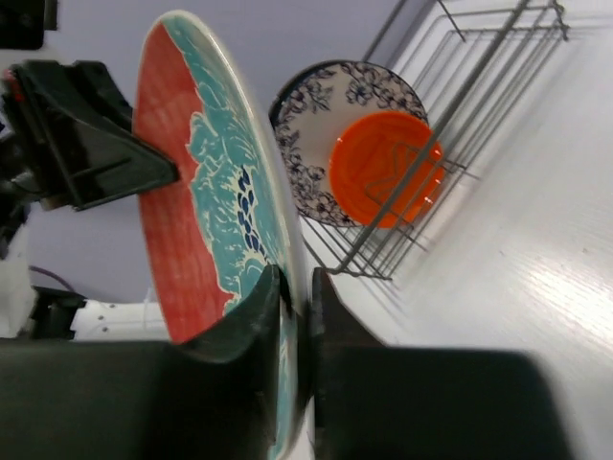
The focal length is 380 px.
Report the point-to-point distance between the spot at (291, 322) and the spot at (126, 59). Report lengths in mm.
657mm.
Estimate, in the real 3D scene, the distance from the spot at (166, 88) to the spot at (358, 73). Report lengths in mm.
318mm.
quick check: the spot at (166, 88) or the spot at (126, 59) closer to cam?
The spot at (166, 88).
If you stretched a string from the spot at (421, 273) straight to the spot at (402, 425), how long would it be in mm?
460mm.
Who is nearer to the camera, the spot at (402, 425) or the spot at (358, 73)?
The spot at (402, 425).
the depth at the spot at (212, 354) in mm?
66mm.
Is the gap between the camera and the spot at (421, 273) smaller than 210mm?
No.
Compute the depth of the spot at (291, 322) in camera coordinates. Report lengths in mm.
117mm.
